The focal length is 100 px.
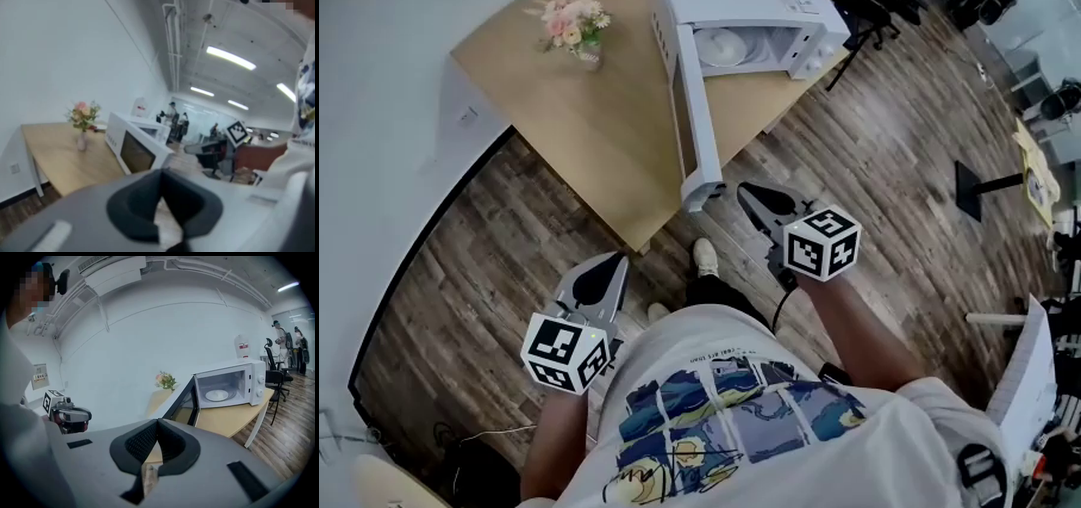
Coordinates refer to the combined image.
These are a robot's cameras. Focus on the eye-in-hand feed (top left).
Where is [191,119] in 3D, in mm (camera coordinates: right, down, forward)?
(1892, -391, 5242)

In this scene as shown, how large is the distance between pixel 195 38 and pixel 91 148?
3.697 m

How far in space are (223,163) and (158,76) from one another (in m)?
3.300

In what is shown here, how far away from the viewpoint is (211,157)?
10.27 inches

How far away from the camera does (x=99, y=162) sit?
1.540 feet

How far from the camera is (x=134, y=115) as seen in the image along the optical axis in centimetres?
213.6

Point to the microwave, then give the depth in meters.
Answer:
(136, 150), 0.403 meters

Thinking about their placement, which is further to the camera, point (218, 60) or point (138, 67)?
point (218, 60)

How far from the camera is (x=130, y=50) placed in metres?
1.301

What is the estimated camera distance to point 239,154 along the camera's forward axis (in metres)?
0.216

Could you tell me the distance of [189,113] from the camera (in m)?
5.255

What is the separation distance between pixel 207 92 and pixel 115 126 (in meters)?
5.567

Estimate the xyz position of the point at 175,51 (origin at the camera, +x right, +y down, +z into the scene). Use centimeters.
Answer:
(46.1, -193.2, 207.3)

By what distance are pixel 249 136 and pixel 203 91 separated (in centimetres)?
562.4

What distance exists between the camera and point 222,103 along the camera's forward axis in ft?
15.842

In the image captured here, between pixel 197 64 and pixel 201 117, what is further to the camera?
pixel 201 117

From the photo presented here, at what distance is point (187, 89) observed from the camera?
5.284 m

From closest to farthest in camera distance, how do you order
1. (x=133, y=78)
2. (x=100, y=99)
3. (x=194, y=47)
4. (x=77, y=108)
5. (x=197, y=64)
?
(x=77, y=108) < (x=100, y=99) < (x=133, y=78) < (x=194, y=47) < (x=197, y=64)
